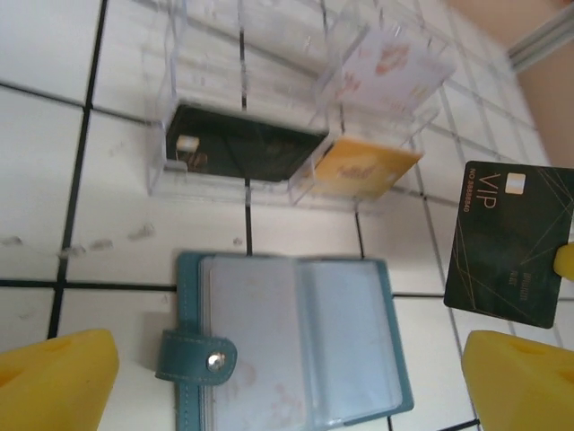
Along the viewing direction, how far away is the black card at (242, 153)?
Maybe 212 millimeters.
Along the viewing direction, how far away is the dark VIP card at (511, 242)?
Maybe 192 millimeters.
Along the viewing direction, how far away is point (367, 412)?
Maybe 214 millimeters.
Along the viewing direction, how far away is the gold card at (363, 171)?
Maybe 263 millimeters.
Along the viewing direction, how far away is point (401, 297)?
Maybe 285 millimeters.
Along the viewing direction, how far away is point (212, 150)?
Maybe 202 millimeters.
